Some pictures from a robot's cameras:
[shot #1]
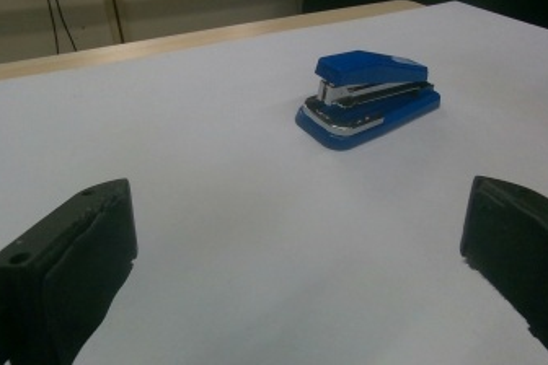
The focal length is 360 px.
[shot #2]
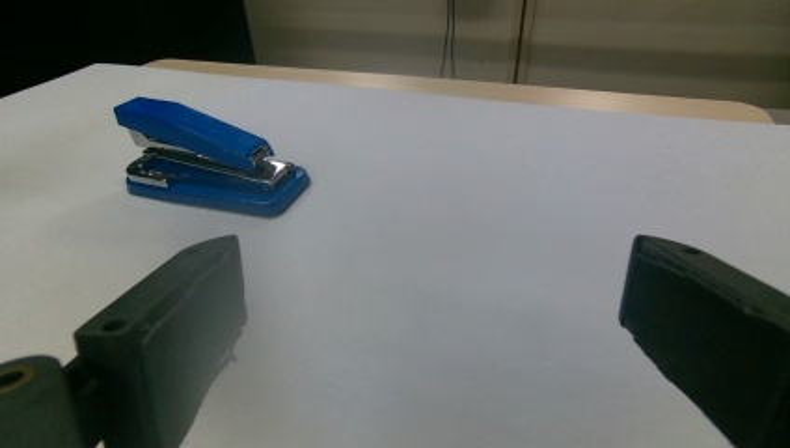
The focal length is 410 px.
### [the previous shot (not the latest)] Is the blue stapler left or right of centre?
right

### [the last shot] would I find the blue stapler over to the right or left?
left

